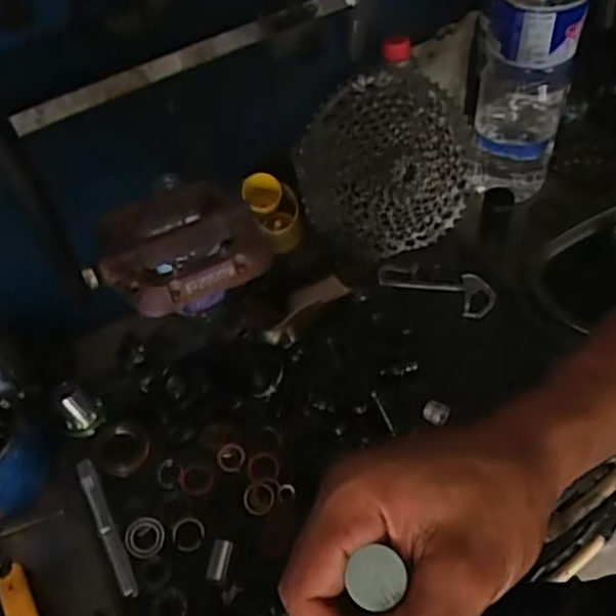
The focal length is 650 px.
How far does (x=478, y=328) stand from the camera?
0.662 metres

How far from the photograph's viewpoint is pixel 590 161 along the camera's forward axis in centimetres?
79.1

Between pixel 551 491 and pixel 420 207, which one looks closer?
pixel 551 491

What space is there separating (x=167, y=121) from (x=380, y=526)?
1.485ft

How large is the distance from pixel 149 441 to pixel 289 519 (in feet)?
0.497

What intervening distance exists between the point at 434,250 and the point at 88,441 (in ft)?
1.368

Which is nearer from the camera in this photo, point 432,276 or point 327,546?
point 327,546

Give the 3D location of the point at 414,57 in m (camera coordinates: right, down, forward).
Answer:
(0.117, -0.274, 0.714)

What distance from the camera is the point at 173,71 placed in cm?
55.5

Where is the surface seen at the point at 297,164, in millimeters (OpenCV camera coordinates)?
(-11, -150, 683)

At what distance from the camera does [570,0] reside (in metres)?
0.591

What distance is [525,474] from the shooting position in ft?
0.843

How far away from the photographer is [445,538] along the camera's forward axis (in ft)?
0.787

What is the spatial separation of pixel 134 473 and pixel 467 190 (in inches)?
18.31

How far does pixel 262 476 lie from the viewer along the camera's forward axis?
581 millimetres

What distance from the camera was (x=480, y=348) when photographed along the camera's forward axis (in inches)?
25.25

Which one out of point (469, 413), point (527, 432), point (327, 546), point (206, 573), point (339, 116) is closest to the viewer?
point (327, 546)

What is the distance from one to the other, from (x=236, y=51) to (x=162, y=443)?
36.0cm

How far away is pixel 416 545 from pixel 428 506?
0.053 feet

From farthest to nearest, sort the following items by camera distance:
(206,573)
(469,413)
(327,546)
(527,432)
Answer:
(469,413) > (206,573) > (527,432) > (327,546)

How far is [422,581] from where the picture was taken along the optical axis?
236 mm

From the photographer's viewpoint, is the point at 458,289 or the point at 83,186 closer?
the point at 83,186

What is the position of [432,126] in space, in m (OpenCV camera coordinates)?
(0.133, -0.194, 0.697)
